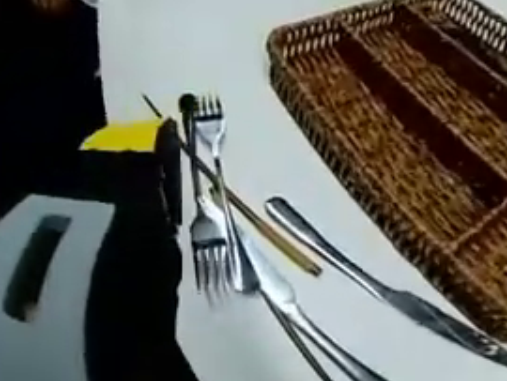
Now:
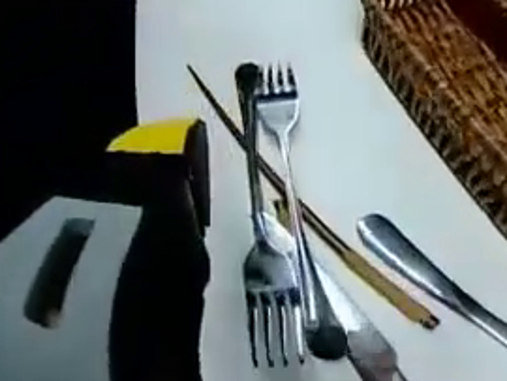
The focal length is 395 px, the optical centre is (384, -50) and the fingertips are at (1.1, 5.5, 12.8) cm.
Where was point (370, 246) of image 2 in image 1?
[274, 218]
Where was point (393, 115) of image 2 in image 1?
[290, 130]
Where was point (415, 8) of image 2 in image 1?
[311, 54]
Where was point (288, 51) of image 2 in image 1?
[215, 85]
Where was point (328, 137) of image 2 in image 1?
[244, 145]
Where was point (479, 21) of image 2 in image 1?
[357, 65]
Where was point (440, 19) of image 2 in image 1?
[330, 62]
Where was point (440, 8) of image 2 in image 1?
[330, 54]
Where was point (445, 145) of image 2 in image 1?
[325, 151]
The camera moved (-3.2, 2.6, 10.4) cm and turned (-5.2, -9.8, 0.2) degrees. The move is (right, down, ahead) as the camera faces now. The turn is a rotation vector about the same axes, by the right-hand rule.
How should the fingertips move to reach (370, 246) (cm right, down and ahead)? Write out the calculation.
Match in image 1: (274, 218)
Lens distortion: too large to triangulate
Estimated depth ≈ 16.3 cm
Right of the camera ≈ -0.7 cm
Down from the camera ≈ 15.5 cm
Offset = (right, down, depth) − fingertips = (-0.7, 15.5, 16.3) − (1.1, 5.5, 12.8) = (-1.8, 10.0, 3.5) cm
If I closed now, would that point be between the fingertips? no
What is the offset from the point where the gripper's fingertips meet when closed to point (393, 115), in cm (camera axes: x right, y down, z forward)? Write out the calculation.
Match in image 1: (290, 130)
Lens distortion: too large to triangulate
Estimated depth ≈ 24.1 cm
Right of the camera ≈ 0.6 cm
Down from the camera ≈ 10.7 cm
Offset = (right, down, depth) − fingertips = (0.6, 10.7, 24.1) − (1.1, 5.5, 12.8) = (-0.5, 5.2, 11.3) cm
If I closed now, would that point be between the fingertips? no
